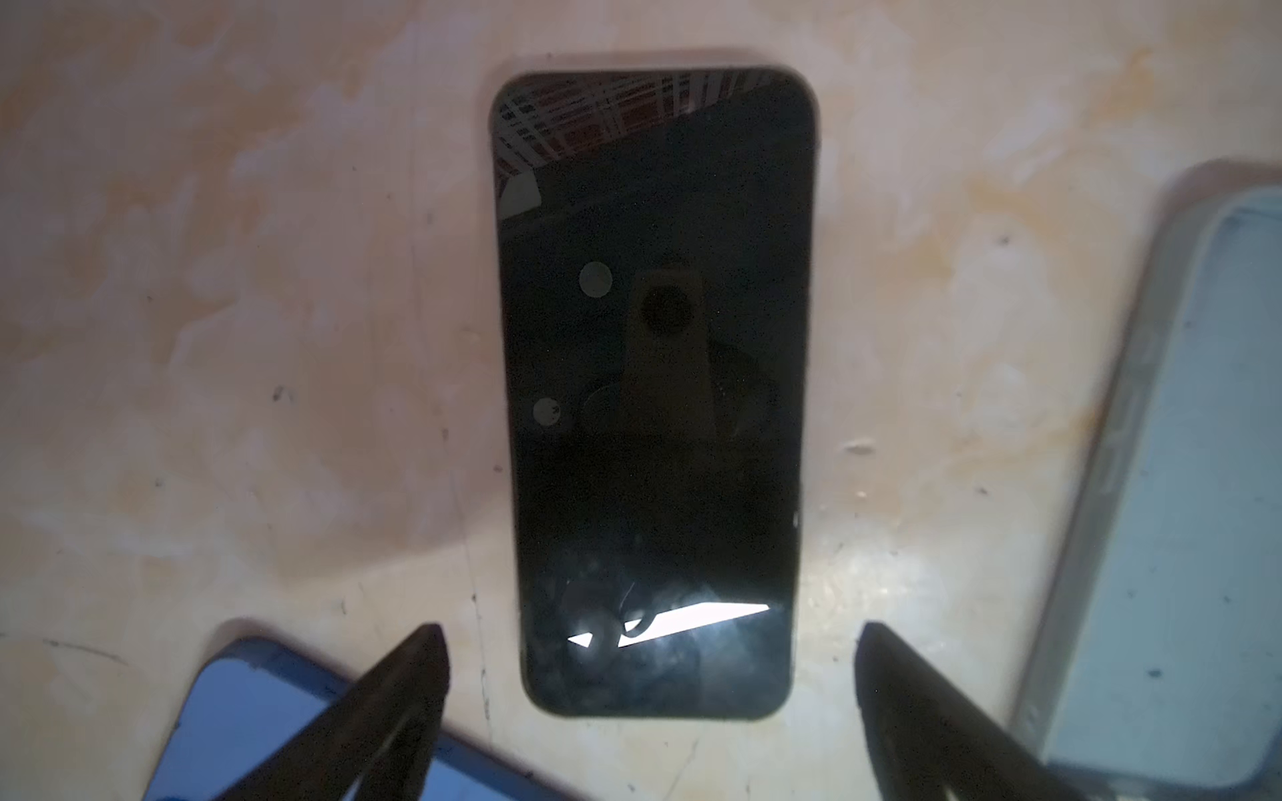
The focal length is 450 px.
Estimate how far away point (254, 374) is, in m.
0.114
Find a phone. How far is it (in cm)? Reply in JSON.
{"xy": [656, 171], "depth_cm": 10.0}
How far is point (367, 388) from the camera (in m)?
0.114
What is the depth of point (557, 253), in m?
0.103
